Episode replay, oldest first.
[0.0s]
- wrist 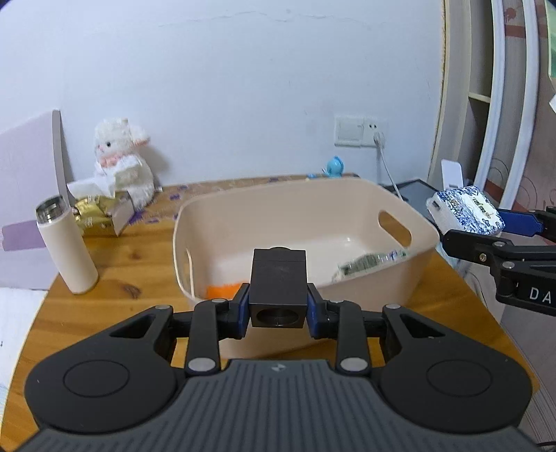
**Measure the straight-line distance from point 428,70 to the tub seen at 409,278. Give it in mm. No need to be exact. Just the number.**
740

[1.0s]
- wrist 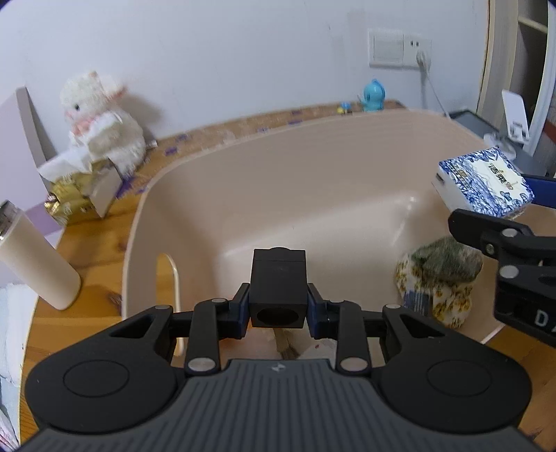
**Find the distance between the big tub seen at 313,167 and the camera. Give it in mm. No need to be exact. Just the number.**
239

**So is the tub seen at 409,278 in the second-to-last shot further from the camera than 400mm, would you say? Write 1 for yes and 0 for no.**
0

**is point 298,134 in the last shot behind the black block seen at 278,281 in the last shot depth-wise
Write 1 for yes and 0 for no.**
1

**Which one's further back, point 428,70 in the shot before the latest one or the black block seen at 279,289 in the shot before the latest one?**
point 428,70 in the shot before the latest one

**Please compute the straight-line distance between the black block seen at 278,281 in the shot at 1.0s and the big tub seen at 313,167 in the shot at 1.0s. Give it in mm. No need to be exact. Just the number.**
138

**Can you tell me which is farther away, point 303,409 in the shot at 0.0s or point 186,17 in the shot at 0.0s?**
point 186,17 in the shot at 0.0s

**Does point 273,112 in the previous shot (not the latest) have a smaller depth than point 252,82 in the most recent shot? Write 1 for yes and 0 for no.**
0

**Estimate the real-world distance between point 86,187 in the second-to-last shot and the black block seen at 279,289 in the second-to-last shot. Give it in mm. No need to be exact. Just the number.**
526

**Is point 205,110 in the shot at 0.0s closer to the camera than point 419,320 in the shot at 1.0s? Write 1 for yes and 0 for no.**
0

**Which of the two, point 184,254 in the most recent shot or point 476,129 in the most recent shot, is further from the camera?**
point 476,129 in the most recent shot

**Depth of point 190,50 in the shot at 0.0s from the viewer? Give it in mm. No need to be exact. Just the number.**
498

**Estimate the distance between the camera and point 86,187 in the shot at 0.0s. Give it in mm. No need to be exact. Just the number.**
440

